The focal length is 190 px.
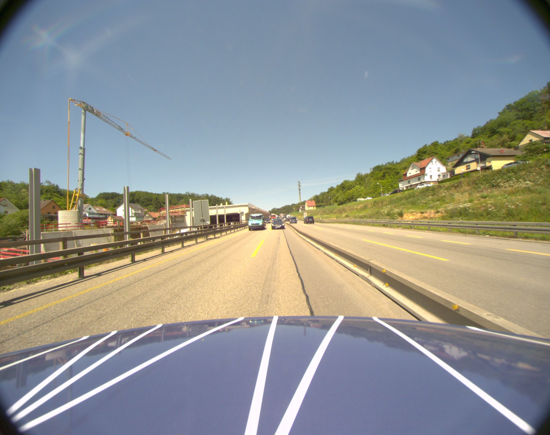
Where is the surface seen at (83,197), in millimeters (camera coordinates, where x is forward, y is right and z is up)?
(41846, -41776, 4822)

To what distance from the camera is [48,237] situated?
27.1m

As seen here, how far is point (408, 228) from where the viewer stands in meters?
19.8

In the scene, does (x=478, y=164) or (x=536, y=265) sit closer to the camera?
(x=536, y=265)

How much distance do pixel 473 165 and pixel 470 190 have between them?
37285mm

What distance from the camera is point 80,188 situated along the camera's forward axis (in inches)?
1637

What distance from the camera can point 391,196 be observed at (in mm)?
58561

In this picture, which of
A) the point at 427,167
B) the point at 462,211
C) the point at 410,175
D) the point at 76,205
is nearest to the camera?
the point at 462,211

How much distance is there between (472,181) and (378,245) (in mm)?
35120

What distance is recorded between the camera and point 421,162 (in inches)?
2927

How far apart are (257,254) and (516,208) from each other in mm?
19655

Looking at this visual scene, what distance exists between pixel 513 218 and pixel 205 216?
23.1 meters

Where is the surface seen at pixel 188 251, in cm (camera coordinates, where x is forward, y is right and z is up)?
(1079, -489, -175)

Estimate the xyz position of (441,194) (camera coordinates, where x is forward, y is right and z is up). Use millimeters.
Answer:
(35300, 30162, 4618)

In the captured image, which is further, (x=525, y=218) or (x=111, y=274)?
(x=525, y=218)

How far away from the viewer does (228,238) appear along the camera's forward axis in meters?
17.1

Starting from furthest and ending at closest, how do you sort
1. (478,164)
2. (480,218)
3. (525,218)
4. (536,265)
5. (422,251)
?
(478,164) > (480,218) > (525,218) > (422,251) > (536,265)

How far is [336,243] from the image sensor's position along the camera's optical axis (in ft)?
37.5

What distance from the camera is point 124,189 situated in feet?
44.1

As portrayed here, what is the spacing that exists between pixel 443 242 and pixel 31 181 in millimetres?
20560

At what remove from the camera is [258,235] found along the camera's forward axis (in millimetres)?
18902

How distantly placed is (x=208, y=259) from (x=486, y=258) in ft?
34.4

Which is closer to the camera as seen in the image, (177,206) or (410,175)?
(177,206)
